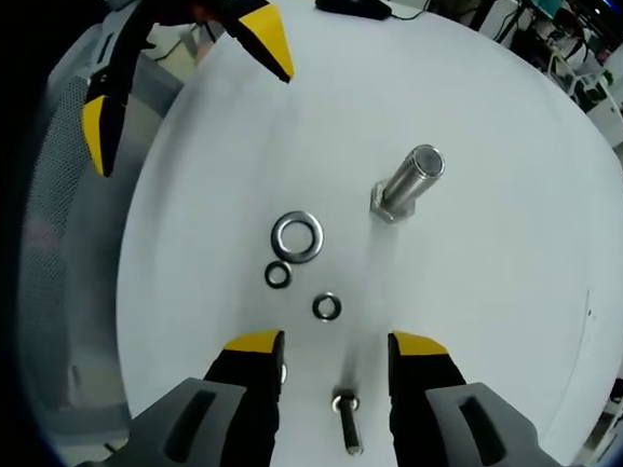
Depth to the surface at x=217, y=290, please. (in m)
0.153 metres.
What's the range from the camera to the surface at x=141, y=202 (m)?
0.170 metres.
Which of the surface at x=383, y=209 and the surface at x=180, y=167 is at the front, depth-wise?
The surface at x=383, y=209.
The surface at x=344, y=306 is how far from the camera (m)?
0.147 metres.
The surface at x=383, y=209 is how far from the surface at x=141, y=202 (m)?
0.209 metres.
